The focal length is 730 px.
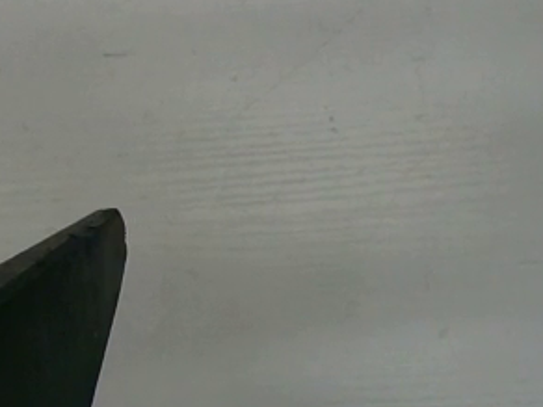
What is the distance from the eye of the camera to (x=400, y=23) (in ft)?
1.015

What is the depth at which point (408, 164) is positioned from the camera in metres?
0.302

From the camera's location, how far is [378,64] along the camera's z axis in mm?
308

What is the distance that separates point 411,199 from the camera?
0.301m

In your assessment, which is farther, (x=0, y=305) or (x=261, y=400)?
(x=261, y=400)

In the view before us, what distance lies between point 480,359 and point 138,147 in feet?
0.533

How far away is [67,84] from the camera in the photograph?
31.0 cm

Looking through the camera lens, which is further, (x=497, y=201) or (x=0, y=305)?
(x=497, y=201)

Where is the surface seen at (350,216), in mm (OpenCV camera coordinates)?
(33, 5, 300)

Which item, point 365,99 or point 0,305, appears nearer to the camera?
point 0,305

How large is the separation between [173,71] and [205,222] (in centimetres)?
6.5

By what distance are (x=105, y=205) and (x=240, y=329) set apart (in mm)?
73

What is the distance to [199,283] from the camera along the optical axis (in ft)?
0.981

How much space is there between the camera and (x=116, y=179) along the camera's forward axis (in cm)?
30.5

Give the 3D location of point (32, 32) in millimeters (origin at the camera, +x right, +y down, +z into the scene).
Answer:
(-100, -72, 313)

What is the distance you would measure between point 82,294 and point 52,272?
13 mm

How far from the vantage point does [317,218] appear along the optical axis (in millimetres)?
301

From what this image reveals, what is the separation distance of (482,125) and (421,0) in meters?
0.061

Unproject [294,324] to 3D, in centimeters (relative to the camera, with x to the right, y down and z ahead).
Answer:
(1.0, 4.7, 29.6)

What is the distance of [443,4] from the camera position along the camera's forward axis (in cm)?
31.0

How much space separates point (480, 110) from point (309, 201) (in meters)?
0.083
